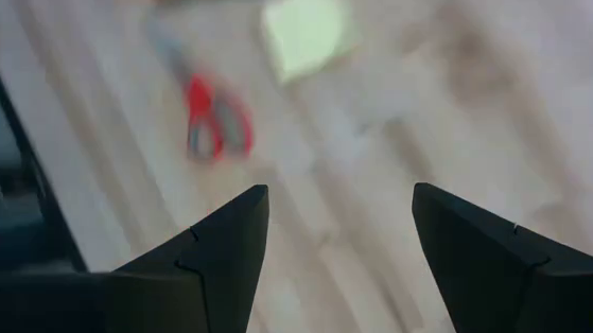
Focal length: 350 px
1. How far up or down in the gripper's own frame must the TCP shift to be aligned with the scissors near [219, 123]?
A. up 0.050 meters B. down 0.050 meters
B
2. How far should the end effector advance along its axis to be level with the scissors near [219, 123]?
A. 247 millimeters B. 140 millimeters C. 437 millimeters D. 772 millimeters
A
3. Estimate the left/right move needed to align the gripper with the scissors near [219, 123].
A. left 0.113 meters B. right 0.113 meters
A
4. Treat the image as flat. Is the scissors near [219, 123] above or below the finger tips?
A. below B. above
B
